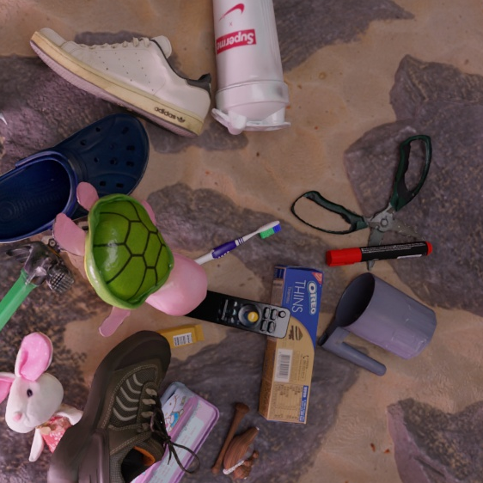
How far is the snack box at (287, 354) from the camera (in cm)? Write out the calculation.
Edge pixels: (299, 266), (281, 421)
Actual span across the view ~ 20.9 cm
Span in the image = sqrt((299 - 281)**2 + (421 - 266)**2) = 156 px
Focal length ~ 790 px
Depth = focal length * actual span / span in the image = 790 * 20.9 / 156 = 105.8 cm
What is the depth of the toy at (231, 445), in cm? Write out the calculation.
Edge pixels: (241, 402), (215, 474)
Actual span across the view ~ 10.3 cm
Span in the image = sqrt((241 - 215)**2 + (474 - 402)**2) = 77 px
Depth = focal length * actual span / span in the image = 790 * 10.3 / 77 = 105.7 cm
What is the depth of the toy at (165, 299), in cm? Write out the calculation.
Edge pixels: (79, 184), (203, 300)
Actual span across the view ~ 20.6 cm
Span in the image = sqrt((203 - 79)**2 + (300 - 184)**2) = 170 px
Depth = focal length * actual span / span in the image = 790 * 20.6 / 170 = 95.7 cm
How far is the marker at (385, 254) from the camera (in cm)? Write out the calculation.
Edge pixels: (325, 259), (432, 247)
Actual span across the view ~ 14.7 cm
Span in the image = sqrt((432 - 325)**2 + (259 - 247)**2) = 108 px
Depth = focal length * actual span / span in the image = 790 * 14.7 / 108 = 107.5 cm
